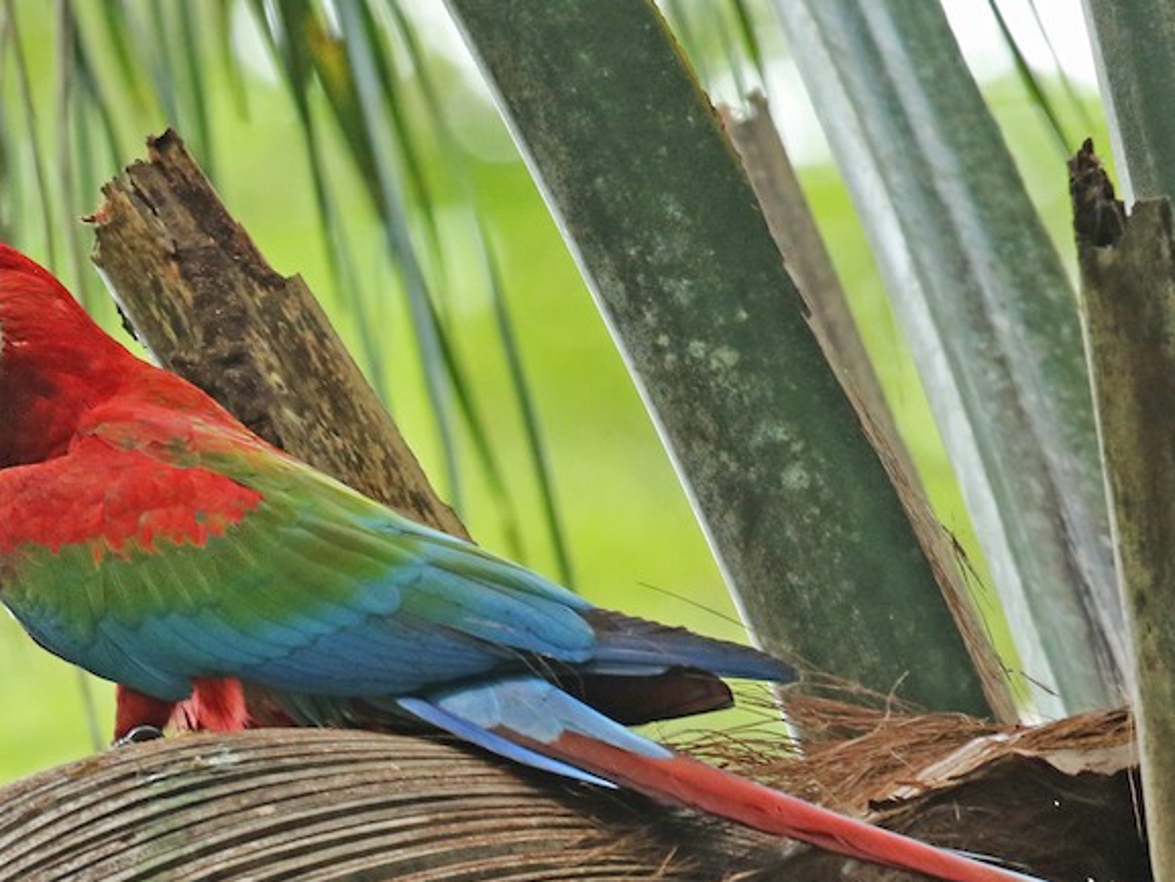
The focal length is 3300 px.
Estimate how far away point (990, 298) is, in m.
1.796
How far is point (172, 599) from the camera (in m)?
1.774
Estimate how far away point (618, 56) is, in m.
1.673
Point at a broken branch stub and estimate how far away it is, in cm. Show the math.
Position in the image: (227, 328)
Opposite edges: (115, 178), (457, 534)
Apparent size = sqrt((457 - 115)^2 + (534 - 178)^2) = 494 px
Physical size: about 29.2 cm
Distance from the camera = focal length * physical size / apparent size = 3300 * 29.2 / 494 = 195.1 cm
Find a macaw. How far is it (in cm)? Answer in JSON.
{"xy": [280, 559], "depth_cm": 175.4}
